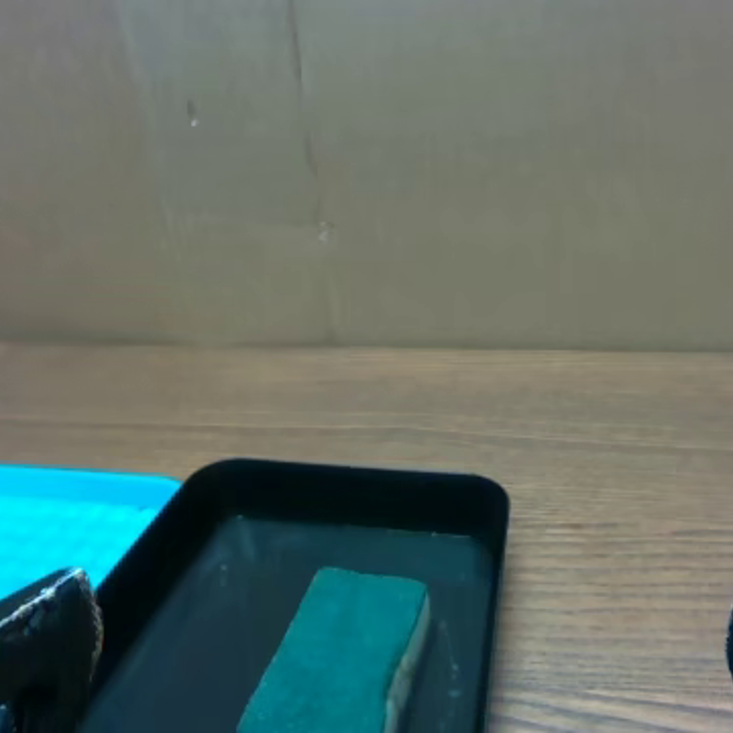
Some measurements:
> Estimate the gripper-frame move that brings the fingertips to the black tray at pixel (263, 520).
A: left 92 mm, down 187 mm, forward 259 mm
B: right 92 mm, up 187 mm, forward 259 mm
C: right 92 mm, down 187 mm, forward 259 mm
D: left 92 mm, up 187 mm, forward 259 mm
A
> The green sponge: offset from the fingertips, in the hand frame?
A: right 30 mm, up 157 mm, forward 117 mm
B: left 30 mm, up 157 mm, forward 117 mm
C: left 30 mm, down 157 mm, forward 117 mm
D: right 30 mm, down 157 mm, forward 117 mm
C
